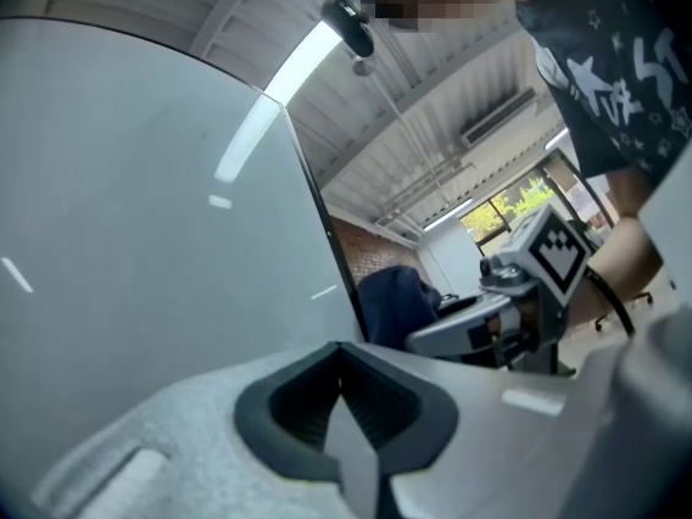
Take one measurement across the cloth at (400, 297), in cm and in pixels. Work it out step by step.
Actual size ≈ 7.6 cm
Edge pixels: (367, 332), (421, 277)
Size in pixels = √((421 − 367)² + (332 − 277)²) = 77 px
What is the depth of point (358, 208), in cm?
300.1
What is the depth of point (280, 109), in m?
0.395
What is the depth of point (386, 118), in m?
1.584
